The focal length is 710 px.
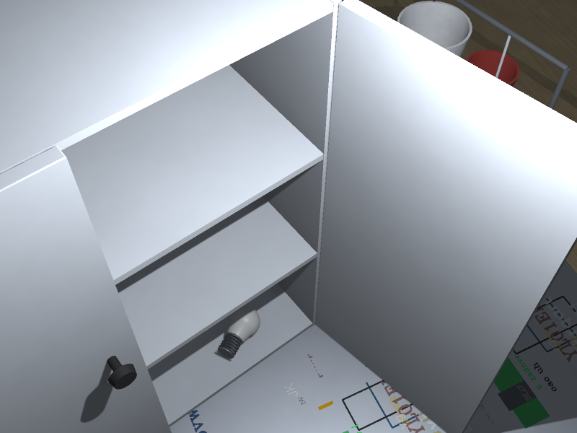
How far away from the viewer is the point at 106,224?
2.196 feet

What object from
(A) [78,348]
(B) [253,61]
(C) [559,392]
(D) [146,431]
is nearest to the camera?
(A) [78,348]

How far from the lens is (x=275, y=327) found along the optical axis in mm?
1015

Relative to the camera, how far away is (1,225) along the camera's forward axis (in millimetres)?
480

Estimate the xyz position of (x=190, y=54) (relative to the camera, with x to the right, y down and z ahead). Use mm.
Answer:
(-74, -122, 536)

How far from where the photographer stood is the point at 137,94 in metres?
0.51

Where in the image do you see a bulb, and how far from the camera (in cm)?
[239,330], 97.3 cm

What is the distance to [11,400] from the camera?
629 mm

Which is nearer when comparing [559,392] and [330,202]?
[330,202]

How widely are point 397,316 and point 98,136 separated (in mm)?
392

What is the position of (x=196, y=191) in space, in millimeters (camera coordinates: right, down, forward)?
(-89, -24, 693)

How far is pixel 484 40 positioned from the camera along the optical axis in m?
2.41

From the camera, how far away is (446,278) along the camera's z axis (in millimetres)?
709

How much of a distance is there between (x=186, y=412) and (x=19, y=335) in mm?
410

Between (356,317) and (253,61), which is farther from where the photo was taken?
(356,317)

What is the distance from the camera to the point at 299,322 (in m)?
1.02

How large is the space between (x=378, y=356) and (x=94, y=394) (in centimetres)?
38.4

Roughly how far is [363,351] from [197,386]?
22.8 centimetres
